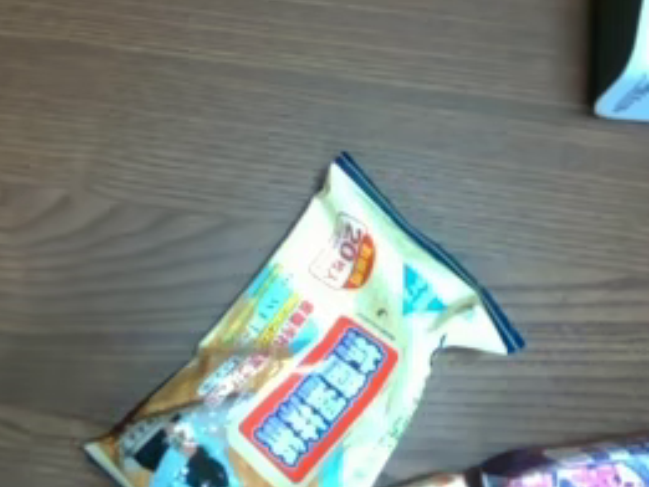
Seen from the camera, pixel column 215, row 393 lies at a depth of 0.408 m.
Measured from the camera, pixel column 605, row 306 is 0.487 m away.
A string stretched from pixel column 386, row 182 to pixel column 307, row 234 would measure 0.061 m.
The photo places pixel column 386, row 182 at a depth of 0.477 m.
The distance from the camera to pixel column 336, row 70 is 0.484 m.
